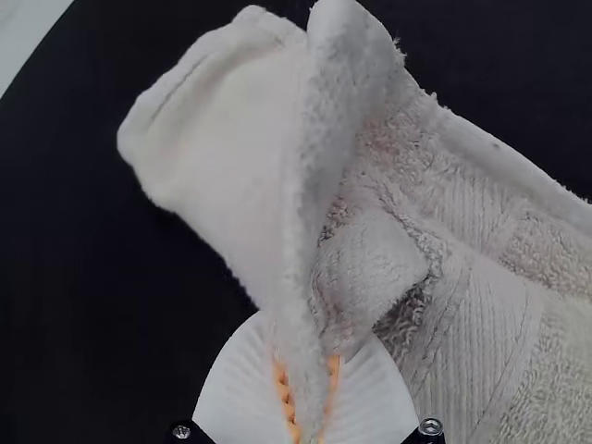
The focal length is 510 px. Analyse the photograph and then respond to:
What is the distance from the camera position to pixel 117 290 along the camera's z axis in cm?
24.8

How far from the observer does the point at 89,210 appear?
0.277m

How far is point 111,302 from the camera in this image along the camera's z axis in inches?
9.72
